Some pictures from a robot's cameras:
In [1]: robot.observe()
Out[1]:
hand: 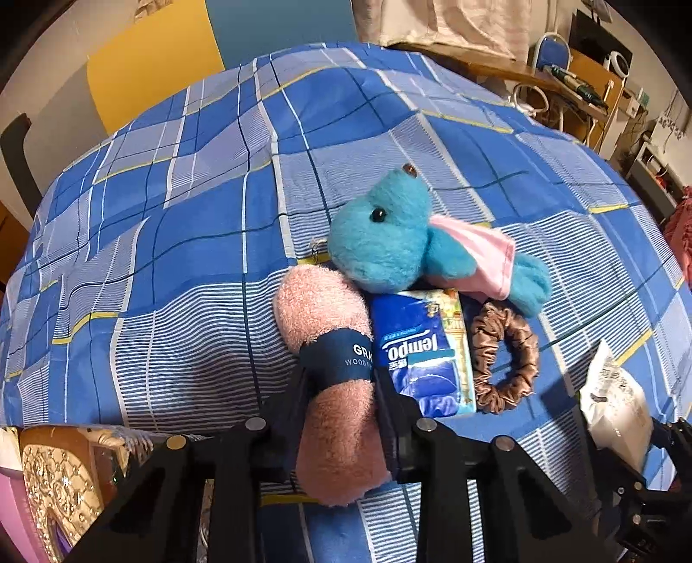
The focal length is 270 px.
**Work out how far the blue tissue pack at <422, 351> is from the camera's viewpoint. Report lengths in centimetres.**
13.4

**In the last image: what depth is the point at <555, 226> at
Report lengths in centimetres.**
18.5

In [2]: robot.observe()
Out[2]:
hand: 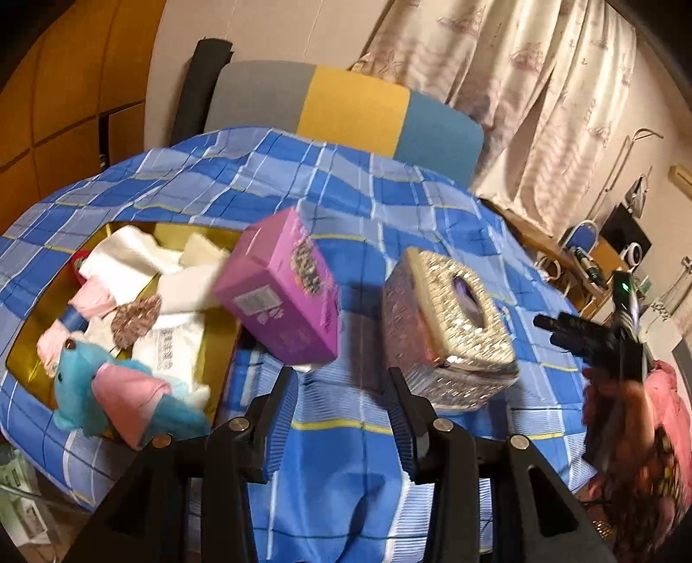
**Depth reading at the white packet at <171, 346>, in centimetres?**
20.6

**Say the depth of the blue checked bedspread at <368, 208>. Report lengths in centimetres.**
64.6

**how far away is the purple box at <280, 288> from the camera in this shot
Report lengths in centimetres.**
19.0

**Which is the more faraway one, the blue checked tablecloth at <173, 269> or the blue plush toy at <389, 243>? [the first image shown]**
blue checked tablecloth

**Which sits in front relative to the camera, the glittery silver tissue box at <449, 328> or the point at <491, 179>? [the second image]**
glittery silver tissue box at <449, 328>

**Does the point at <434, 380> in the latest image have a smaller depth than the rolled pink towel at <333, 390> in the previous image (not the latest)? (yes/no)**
no

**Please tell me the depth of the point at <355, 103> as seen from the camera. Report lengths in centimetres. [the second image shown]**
79.2

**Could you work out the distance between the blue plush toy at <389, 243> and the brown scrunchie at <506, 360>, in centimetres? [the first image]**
11.2

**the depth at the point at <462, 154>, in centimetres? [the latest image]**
91.9

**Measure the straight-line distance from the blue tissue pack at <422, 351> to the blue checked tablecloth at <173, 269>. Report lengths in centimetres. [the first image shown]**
20.2

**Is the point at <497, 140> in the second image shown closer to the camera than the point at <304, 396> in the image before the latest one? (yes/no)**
no

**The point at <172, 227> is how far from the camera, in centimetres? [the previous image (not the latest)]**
21.8

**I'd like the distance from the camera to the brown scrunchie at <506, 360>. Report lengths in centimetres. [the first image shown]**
14.9

